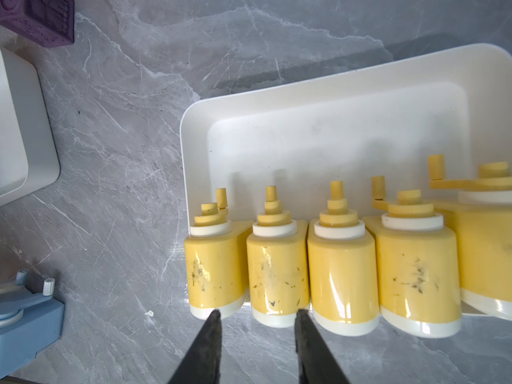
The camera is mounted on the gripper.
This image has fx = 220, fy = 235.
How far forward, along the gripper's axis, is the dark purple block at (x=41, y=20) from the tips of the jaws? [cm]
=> That'd be 27.1 centimeters.
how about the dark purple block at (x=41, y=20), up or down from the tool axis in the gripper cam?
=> Up, in its own frame.
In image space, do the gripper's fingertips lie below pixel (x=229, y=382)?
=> No.
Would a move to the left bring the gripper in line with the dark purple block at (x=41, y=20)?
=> yes
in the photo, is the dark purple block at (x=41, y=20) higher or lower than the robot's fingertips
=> The dark purple block at (x=41, y=20) is higher in the photo.
